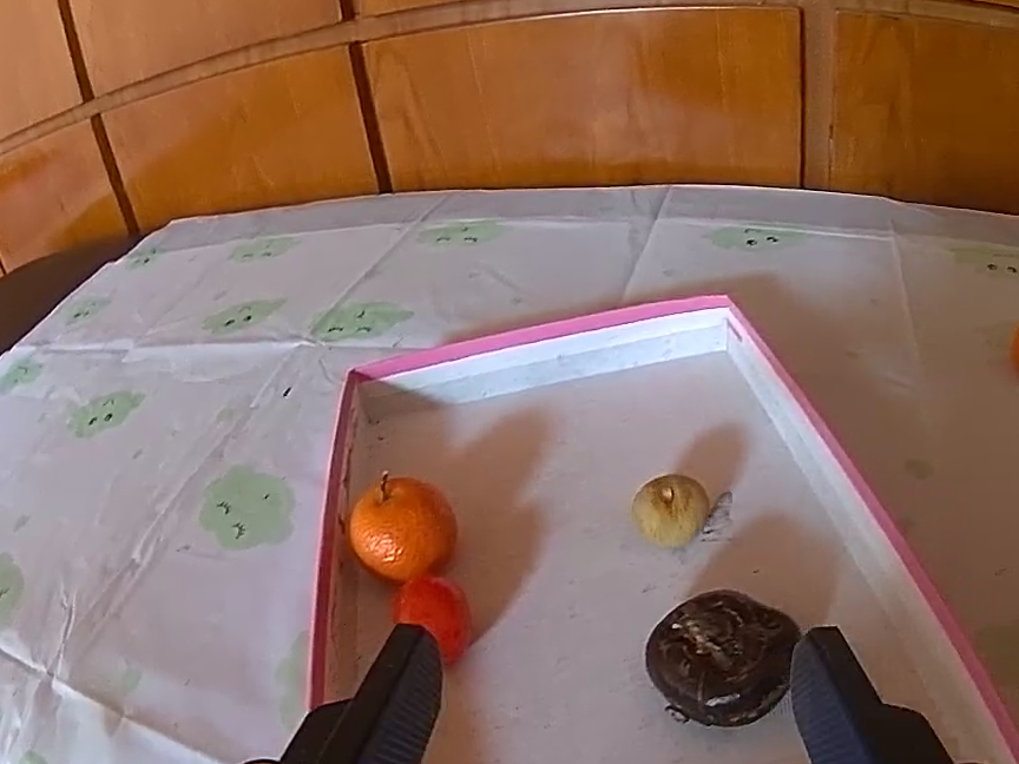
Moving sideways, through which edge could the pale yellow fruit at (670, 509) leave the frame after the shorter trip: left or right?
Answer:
Right.
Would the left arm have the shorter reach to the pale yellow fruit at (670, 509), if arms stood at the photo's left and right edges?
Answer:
No.
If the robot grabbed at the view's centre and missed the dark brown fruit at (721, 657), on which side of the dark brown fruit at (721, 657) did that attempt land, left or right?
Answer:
Left.
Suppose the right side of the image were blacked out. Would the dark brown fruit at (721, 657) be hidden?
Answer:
Yes.
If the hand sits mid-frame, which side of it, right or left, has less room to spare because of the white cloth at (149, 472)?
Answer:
Left.
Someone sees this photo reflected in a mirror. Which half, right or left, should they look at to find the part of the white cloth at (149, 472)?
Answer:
Right.
